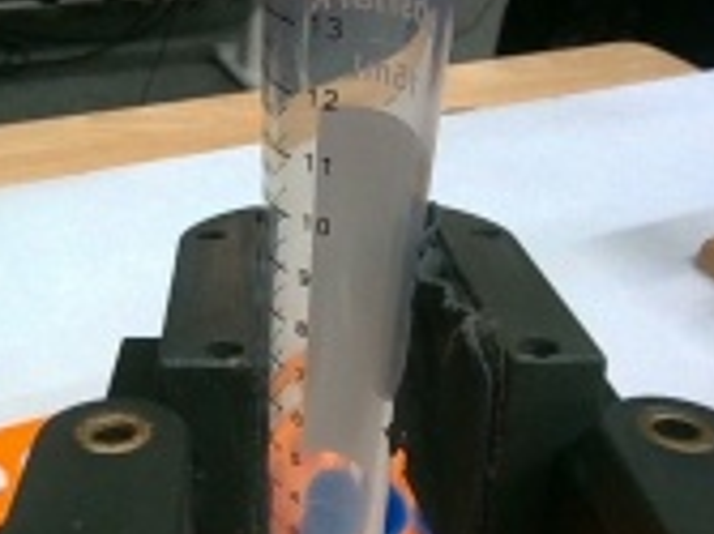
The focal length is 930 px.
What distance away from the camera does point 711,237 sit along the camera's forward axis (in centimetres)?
49.7

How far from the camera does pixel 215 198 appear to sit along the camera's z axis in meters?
0.450

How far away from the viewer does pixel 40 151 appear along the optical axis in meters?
0.492

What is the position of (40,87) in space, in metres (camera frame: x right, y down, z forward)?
(-0.660, -0.374, 1.870)

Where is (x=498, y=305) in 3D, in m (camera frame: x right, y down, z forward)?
(0.012, 0.003, 0.083)

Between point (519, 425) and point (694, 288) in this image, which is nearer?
point (519, 425)

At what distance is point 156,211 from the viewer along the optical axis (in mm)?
432

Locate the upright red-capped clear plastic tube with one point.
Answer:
(352, 173)

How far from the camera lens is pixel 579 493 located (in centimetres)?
7.6

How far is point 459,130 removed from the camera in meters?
0.556

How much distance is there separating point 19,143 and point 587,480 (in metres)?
0.478

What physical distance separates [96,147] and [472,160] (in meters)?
0.211

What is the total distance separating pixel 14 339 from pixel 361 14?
30.9 centimetres

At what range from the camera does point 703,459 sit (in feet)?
0.230

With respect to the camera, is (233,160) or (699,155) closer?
(233,160)

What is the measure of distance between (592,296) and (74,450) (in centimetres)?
39.0

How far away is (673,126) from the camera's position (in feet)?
1.995

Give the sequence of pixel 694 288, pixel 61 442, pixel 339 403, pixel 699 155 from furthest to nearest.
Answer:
pixel 699 155 → pixel 694 288 → pixel 339 403 → pixel 61 442
